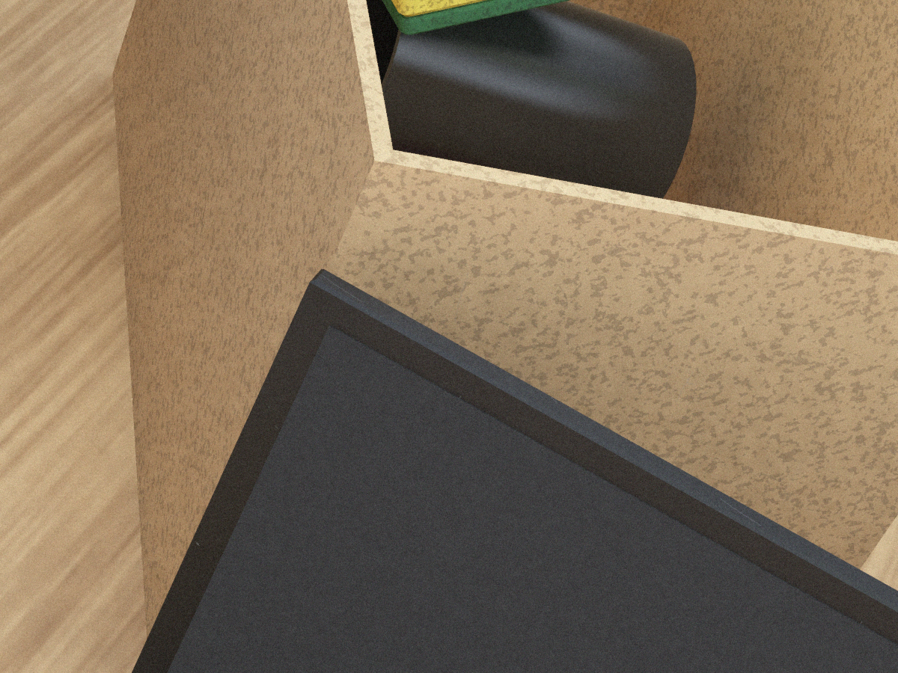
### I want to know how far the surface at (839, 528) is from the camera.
The surface at (839, 528) is at a depth of 747 mm.

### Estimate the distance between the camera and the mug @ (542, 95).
The mug @ (542, 95) appears at a camera distance of 821 mm.

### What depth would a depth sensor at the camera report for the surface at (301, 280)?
The z-distance from the camera to the surface at (301, 280) is 665 mm.

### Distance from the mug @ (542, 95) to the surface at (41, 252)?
The real-world distance between the surface at (41, 252) and the mug @ (542, 95) is approximately 193 mm.

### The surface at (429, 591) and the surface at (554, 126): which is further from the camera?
Checking the surface at (429, 591) against the surface at (554, 126), the farther from the camera turns out to be the surface at (554, 126).

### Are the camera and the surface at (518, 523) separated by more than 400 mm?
Yep

